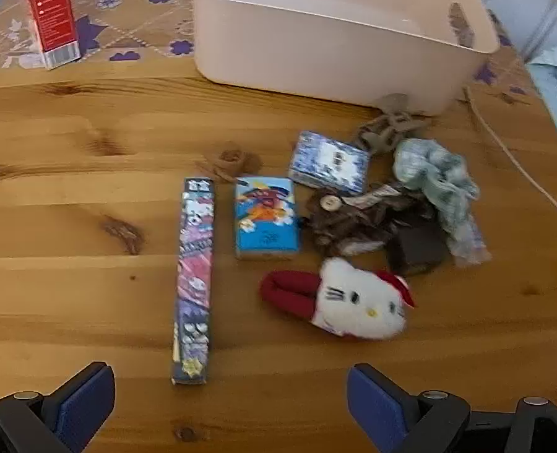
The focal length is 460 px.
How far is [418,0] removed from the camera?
1.635 ft

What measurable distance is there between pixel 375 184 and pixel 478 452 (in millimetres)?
355

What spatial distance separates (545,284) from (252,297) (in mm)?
316

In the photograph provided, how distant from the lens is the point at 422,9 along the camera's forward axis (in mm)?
506

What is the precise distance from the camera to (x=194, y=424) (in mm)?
308

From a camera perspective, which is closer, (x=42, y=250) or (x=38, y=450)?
(x=38, y=450)

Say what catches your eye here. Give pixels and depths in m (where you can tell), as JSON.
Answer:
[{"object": "long slim box", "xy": [195, 282]}, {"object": "blue patterned box", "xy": [329, 161], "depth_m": 0.406}, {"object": "green scrunchie", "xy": [437, 179]}, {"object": "plush cat toy", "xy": [348, 296], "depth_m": 0.356}, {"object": "empty beige bin", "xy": [332, 3], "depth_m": 0.523}, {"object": "small blue packet", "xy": [265, 216]}]

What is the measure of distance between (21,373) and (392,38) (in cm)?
40.1

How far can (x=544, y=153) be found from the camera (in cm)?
51.4

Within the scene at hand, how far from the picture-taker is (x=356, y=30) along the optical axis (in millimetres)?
354

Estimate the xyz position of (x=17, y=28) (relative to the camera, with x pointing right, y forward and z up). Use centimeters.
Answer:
(-31.3, 45.8, 25.4)

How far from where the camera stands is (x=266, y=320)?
0.36m

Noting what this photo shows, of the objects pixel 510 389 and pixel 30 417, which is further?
pixel 510 389

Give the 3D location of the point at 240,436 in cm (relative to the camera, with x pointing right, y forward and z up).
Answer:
(-2.6, 31.0, -15.4)

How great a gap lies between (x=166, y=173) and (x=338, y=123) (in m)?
0.18

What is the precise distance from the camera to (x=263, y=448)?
1.012 ft

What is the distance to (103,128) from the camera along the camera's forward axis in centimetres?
40.6

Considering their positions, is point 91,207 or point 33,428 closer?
point 33,428
